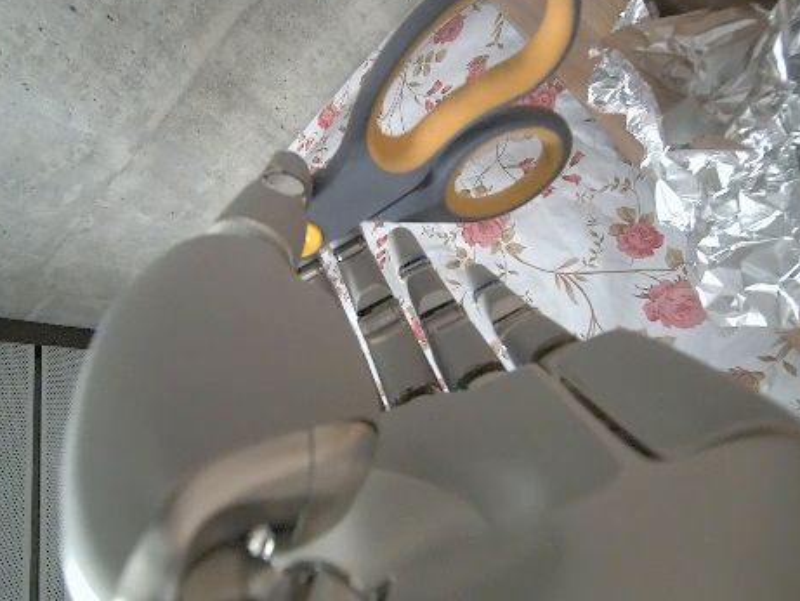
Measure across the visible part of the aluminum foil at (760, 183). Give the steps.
Real size ≈ 19.0 cm
Opposite edges: (738, 8), (779, 327)
Size in the image = √((779 - 738)² + (327 - 8)²) = 322 px
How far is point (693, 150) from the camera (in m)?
0.170
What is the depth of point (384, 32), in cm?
94.8
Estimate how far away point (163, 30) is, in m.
0.783
